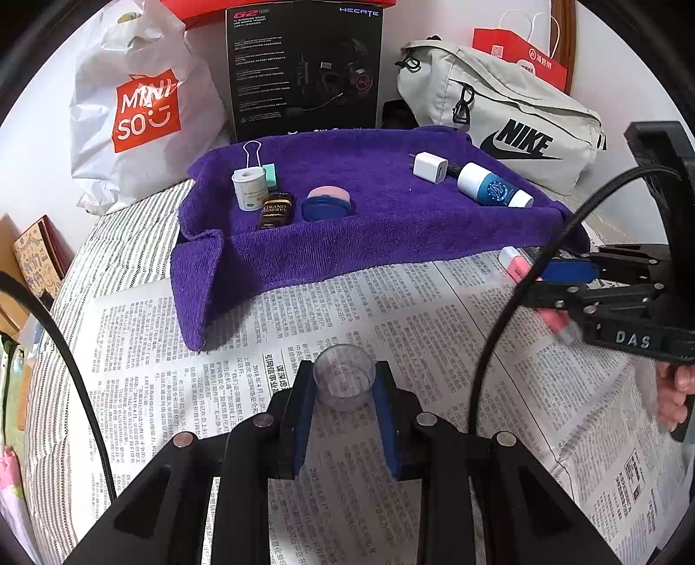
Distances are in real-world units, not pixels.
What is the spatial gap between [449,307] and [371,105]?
0.33 metres

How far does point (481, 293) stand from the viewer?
163mm

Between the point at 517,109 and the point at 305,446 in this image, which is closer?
the point at 305,446

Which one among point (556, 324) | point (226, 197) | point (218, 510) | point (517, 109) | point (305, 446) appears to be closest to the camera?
point (218, 510)

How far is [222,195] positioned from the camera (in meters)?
0.21

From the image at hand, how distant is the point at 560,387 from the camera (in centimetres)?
11.5

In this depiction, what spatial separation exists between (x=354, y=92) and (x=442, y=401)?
1.274ft

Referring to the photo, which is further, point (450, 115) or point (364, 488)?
point (450, 115)

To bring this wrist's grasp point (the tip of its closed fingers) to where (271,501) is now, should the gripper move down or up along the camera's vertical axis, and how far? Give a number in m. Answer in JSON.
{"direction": "down", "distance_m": 0.047}

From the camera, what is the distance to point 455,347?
5.40 inches

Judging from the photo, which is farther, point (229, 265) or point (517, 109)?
point (517, 109)

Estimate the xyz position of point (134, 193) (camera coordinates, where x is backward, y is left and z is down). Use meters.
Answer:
(-0.240, 0.266, -0.138)

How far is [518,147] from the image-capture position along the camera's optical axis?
0.921ft

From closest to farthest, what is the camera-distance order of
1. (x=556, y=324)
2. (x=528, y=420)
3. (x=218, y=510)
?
(x=218, y=510)
(x=528, y=420)
(x=556, y=324)

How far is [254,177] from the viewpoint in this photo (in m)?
0.19

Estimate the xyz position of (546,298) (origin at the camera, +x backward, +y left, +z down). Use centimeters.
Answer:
(-13.1, -12.6, -0.2)

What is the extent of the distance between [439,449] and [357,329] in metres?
0.09

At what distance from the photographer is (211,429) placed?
0.342 feet

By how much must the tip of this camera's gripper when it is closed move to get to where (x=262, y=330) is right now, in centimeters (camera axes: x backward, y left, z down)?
(-1.2, 4.4, -1.9)

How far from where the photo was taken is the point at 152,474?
0.154 ft

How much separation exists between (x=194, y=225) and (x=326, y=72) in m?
0.29

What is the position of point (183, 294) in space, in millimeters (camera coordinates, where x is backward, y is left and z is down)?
(-121, 83, -4)

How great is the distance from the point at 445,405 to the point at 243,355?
0.11 metres

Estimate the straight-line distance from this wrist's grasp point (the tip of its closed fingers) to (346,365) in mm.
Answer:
15

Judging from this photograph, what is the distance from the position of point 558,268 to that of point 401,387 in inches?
5.99

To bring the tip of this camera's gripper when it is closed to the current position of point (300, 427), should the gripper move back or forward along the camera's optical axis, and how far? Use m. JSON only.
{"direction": "back", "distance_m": 0.052}

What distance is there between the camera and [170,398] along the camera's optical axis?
0.365 feet
